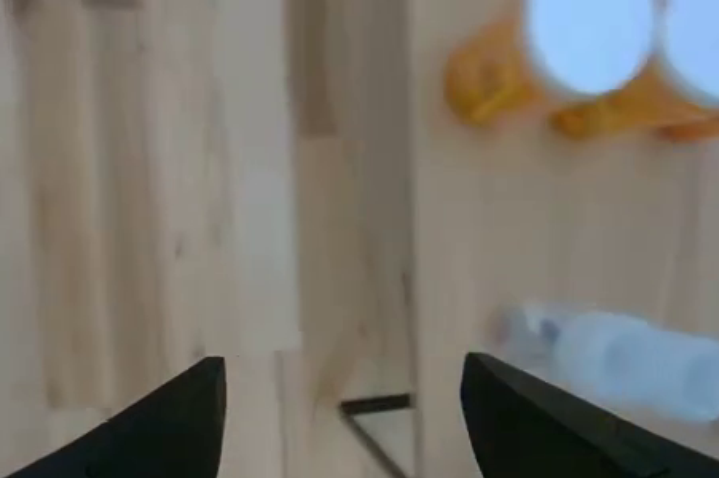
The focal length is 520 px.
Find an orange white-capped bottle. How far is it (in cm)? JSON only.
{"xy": [565, 48], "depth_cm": 16.2}
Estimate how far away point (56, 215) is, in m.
0.335
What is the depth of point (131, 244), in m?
0.345
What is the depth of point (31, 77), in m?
0.323
